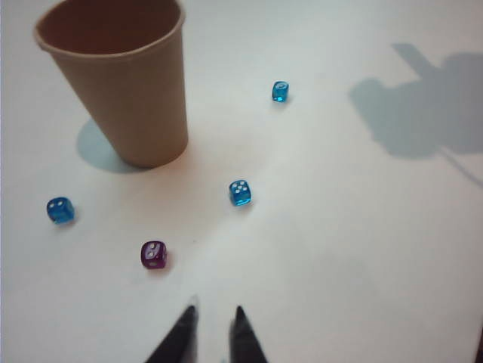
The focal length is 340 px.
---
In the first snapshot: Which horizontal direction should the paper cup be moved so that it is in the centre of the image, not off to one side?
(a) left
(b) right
b
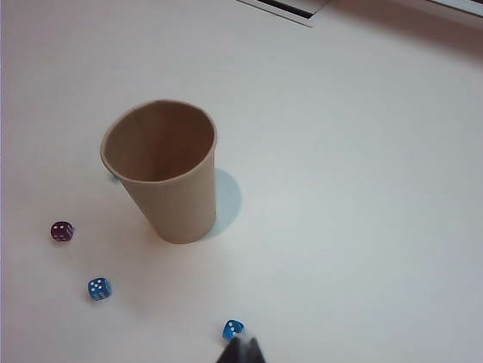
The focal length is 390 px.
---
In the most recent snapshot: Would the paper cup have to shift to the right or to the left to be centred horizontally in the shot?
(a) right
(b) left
a
